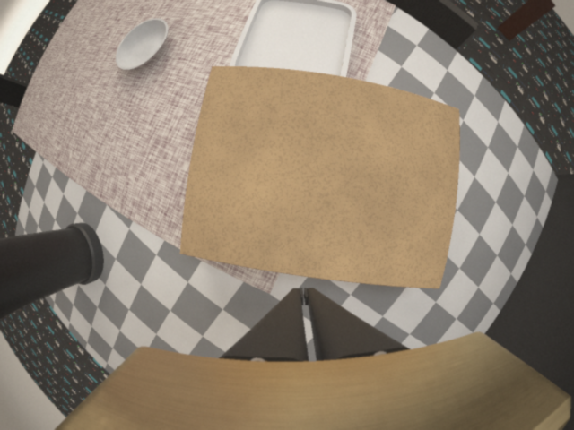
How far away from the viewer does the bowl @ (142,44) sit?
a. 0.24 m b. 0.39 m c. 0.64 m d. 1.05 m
a. 0.24 m
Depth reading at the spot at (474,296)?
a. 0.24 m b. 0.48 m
a. 0.24 m
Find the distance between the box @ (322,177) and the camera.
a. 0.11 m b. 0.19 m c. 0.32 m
b. 0.19 m
